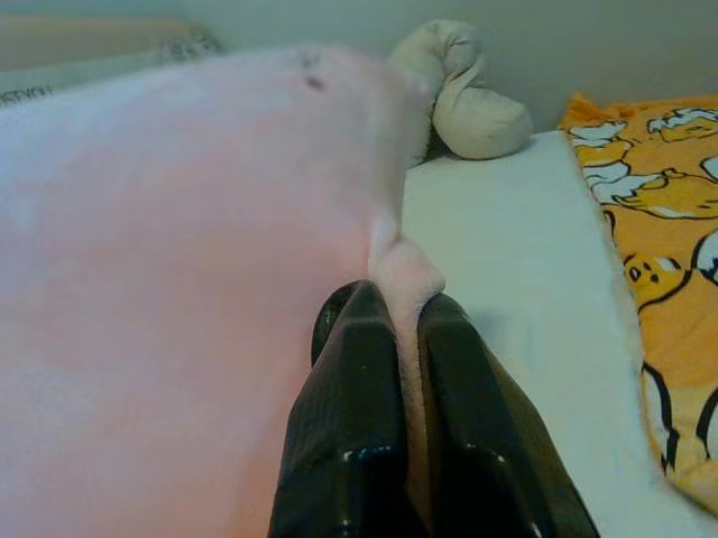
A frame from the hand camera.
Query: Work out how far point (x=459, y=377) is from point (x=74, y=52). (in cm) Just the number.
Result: 112.4
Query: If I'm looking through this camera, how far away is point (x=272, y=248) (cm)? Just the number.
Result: 12.0
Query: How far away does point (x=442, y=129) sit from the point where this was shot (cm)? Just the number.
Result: 100.7
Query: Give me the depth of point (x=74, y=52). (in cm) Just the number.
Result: 91.5
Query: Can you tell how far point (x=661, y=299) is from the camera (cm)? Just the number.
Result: 41.9
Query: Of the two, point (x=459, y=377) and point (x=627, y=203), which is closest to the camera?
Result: point (x=459, y=377)
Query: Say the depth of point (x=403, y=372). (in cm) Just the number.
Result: 7.4
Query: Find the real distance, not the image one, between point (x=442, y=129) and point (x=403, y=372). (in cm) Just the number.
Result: 100.4
